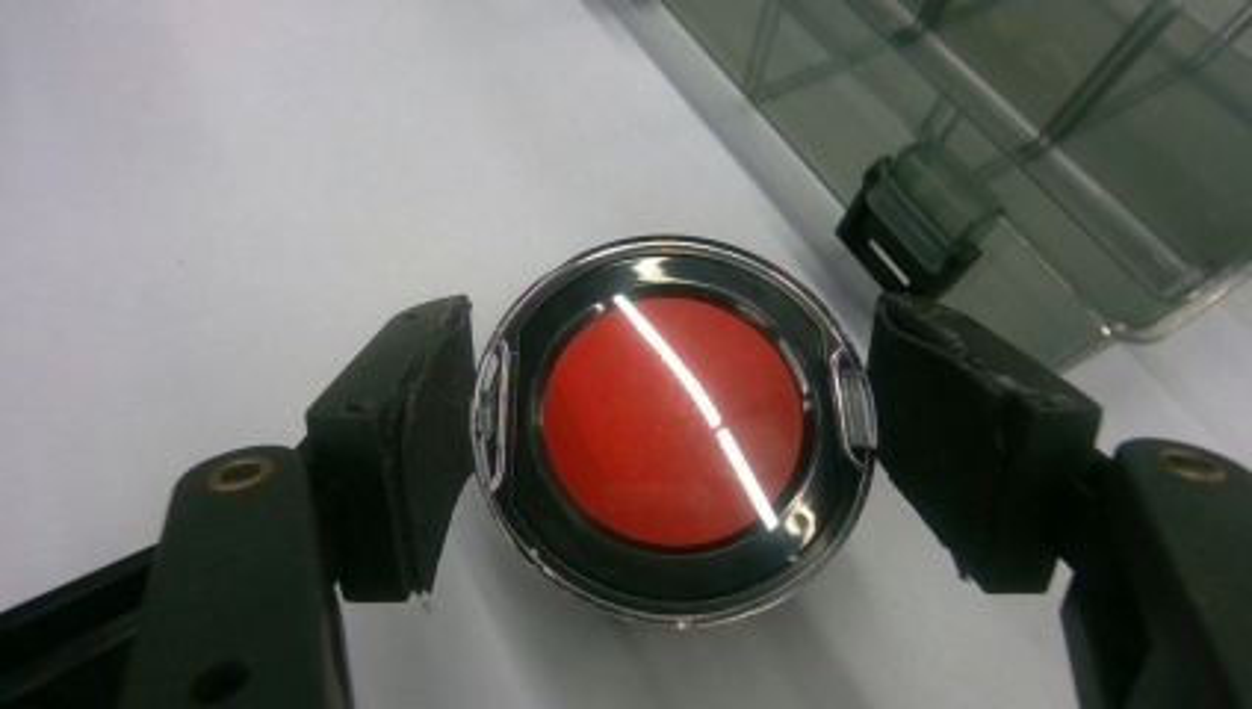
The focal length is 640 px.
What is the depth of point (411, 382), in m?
0.074
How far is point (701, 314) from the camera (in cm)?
9.4
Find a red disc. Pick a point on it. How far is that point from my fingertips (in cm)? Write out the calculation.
Where the fingertips would meet: at (675, 391), depth ~ 11.2 cm
Red disc: at (671, 397), depth ~ 8.9 cm
Ahead = object depth - fingertip depth = 8.9 - 11.2 = -2.3 cm
Right of the fingertips ~ -0.2 cm
Down from the fingertips ~ -0.1 cm
Distance = sqrt(ahead**2 + right**2 + down**2) = sqrt((-2.3)**2 + (-0.2)**2 + (-0.1)**2) = 2.3 cm
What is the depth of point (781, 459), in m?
0.087
